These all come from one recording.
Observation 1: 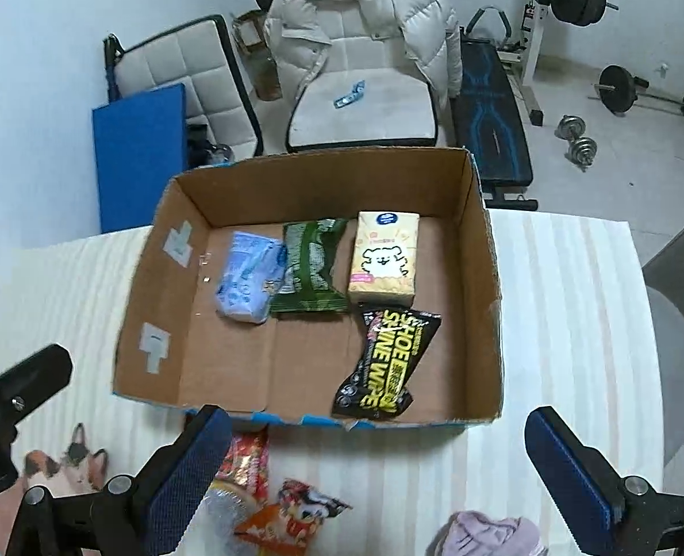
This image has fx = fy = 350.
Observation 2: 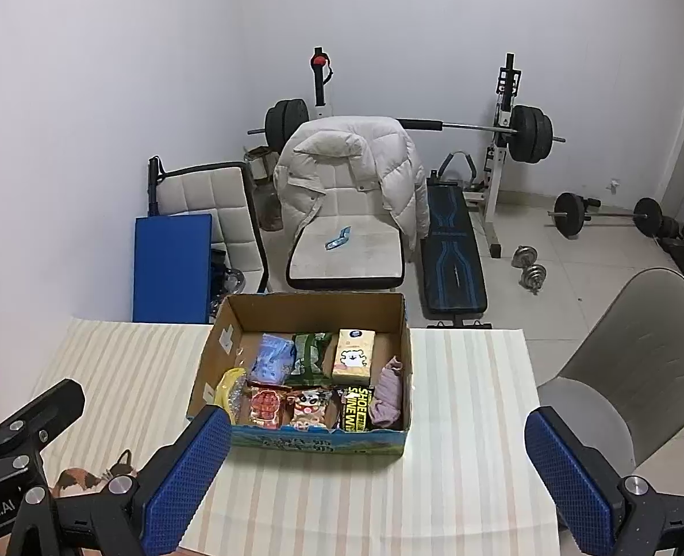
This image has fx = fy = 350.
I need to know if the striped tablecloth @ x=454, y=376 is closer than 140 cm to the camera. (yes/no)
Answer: Yes
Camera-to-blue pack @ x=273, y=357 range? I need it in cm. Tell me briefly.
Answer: Somewhere near 58 cm.
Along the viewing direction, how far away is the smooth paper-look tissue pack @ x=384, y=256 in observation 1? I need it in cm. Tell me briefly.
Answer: Around 32 cm.
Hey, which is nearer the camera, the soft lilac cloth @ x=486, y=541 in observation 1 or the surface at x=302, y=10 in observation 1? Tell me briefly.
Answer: The soft lilac cloth @ x=486, y=541 in observation 1 is in front.
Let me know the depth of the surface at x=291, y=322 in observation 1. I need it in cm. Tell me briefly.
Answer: Estimated at 36 cm.
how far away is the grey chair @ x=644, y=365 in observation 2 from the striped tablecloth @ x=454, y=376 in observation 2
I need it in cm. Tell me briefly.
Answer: They're about 54 cm apart.
